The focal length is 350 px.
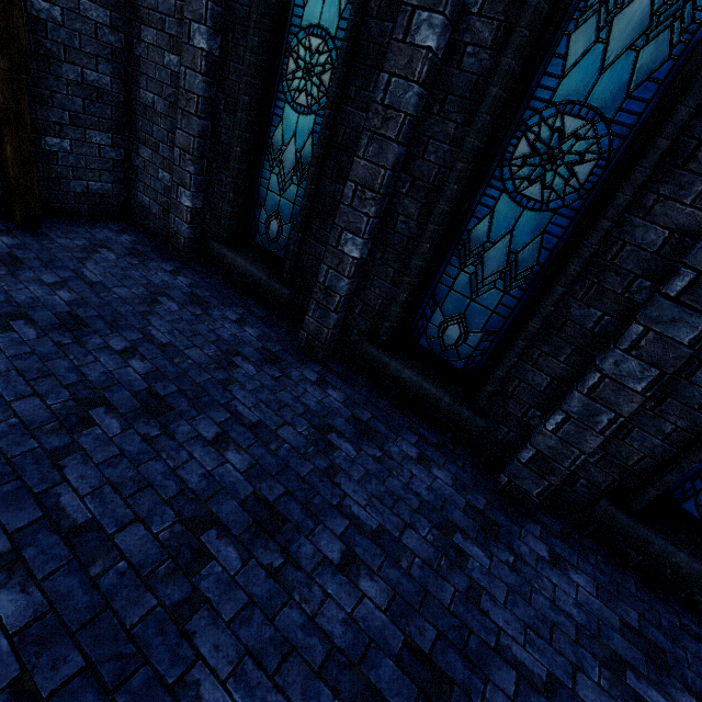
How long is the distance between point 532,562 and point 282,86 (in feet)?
19.7

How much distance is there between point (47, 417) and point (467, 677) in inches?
143

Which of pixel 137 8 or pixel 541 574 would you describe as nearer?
pixel 541 574

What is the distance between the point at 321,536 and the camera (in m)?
2.77

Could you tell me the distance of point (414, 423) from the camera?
14.1 feet

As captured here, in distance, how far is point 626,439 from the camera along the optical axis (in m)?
3.29

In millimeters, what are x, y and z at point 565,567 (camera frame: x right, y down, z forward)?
(2024, 2044, 3312)

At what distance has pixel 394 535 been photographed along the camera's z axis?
9.79 ft

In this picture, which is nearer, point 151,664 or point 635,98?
point 151,664

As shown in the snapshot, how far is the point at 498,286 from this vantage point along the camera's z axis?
147 inches

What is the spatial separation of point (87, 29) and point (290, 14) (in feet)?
9.41

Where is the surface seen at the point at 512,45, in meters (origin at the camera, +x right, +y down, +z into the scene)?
(1.31, -2.47, 2.84)

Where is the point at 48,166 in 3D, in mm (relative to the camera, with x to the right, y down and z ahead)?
(-4416, -2701, 5129)

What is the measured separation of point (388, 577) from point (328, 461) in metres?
1.10

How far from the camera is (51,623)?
6.16 ft

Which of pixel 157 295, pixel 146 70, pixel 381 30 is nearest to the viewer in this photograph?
pixel 381 30

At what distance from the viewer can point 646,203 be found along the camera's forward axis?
9.07 ft

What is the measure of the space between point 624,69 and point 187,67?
4878mm

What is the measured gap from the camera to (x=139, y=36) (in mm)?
4957

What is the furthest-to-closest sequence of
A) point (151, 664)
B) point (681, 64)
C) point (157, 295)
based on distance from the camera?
point (157, 295) → point (681, 64) → point (151, 664)

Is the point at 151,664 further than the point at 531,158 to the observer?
No

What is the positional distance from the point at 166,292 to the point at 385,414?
11.2 feet

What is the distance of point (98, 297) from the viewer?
425 cm
